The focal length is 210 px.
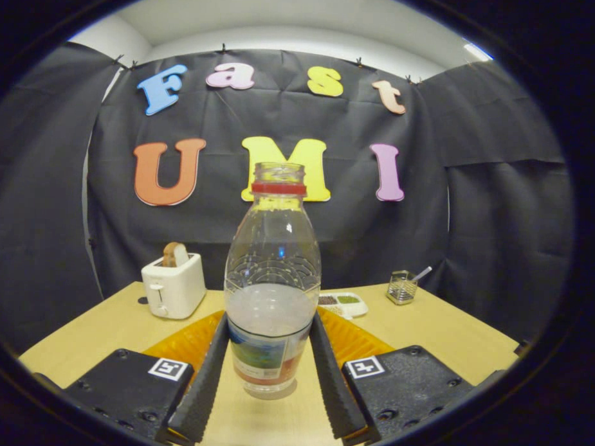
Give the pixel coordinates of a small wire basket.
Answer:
(402, 287)

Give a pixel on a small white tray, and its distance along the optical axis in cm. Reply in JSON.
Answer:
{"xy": [349, 303], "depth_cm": 59.2}

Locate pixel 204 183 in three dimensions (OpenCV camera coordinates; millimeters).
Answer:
(-363, -186, 768)

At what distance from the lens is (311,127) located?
2.921 feet

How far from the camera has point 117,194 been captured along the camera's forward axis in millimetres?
650

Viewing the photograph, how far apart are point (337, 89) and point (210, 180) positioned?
0.878m

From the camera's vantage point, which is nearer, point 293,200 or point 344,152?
point 293,200

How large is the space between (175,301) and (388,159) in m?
1.112

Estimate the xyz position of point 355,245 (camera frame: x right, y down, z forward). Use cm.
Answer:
(26.8, 11.7, 93.9)

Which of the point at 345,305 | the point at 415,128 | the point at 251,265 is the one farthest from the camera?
the point at 415,128

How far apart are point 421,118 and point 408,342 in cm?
131.4

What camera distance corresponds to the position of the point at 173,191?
2.400 ft

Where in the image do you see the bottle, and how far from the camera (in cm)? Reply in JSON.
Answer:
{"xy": [273, 294], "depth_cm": 10.4}

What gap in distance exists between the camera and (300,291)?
0.107 metres

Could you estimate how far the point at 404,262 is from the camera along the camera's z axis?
1005 mm

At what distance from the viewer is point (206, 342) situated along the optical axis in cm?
8.9

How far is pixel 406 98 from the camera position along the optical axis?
96.9 centimetres

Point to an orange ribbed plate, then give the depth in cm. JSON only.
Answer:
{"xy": [184, 342], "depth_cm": 8.3}

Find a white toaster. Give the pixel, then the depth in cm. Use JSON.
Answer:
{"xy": [173, 286], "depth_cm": 41.5}

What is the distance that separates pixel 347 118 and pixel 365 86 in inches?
13.96

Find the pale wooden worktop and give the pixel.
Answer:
(448, 333)

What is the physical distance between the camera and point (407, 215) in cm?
99.8

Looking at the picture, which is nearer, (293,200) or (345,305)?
(293,200)
